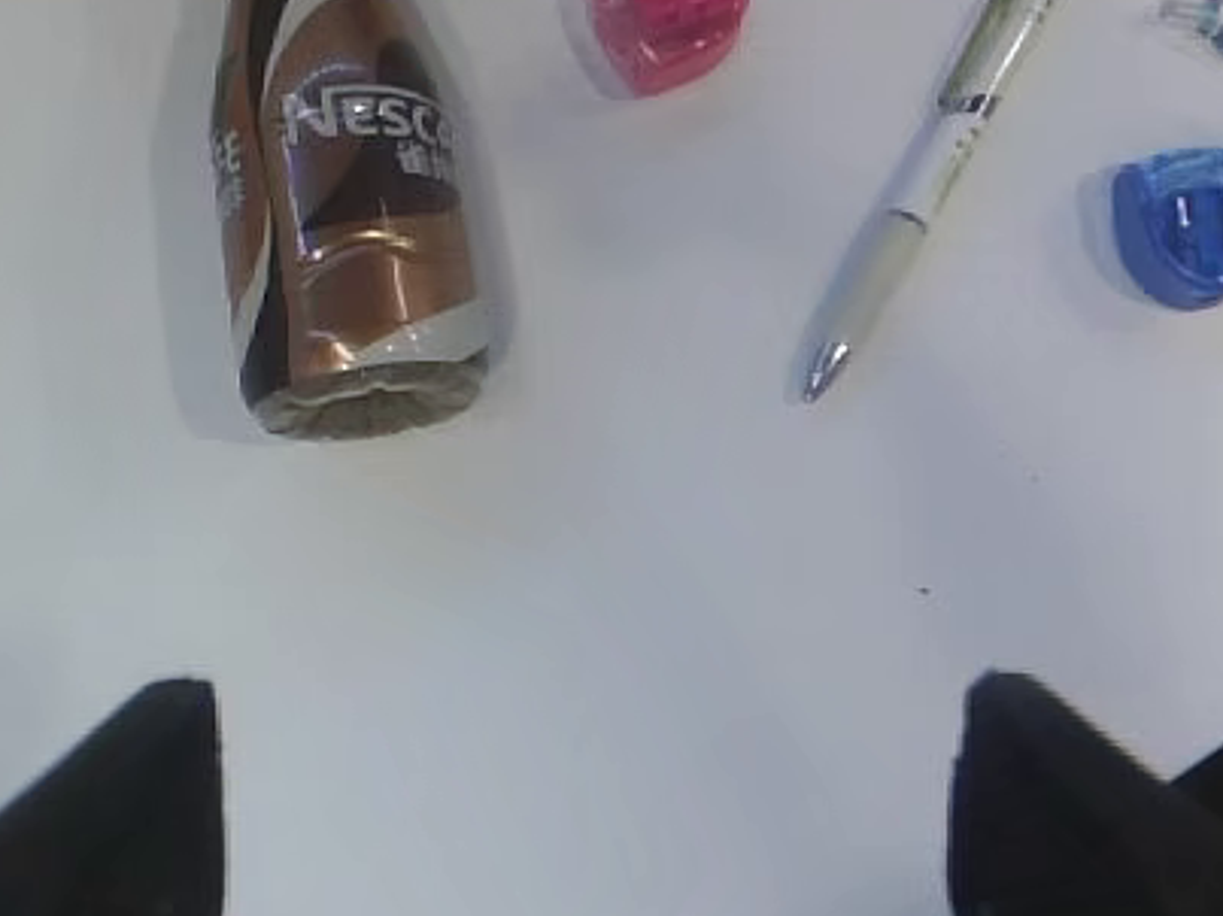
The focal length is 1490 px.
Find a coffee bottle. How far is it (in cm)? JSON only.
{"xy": [350, 259], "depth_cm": 32.9}
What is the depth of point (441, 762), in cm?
36.4
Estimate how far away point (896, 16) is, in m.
0.41
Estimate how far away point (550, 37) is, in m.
0.40
